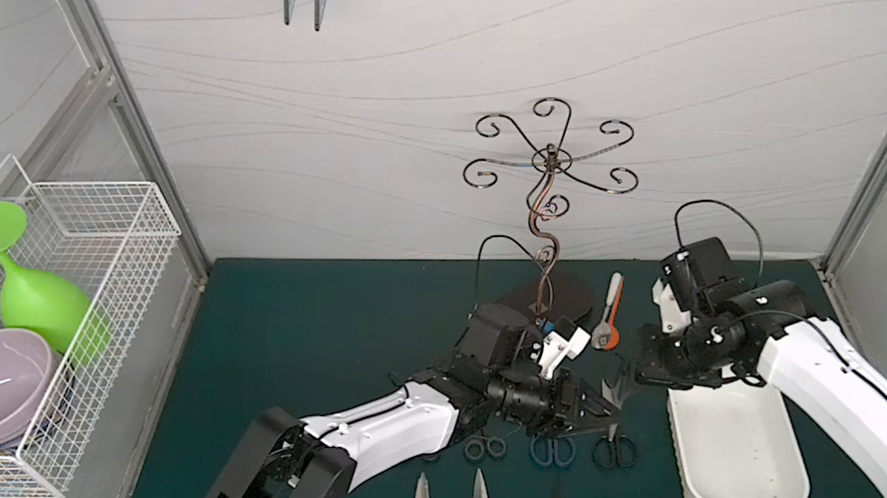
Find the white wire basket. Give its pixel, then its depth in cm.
(0, 366), 62.9 cm
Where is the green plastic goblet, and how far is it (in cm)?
(78, 329), 62.7 cm
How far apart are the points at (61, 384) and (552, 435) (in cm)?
50.5
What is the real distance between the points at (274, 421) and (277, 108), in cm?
65.8
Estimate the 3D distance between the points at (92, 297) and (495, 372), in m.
0.413
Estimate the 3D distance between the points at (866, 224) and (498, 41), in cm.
72.5
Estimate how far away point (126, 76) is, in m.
0.968
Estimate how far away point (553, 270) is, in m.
1.089
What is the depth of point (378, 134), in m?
1.064
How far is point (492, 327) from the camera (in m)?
0.733
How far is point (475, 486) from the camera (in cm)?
95.0
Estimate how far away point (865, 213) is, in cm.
114.6
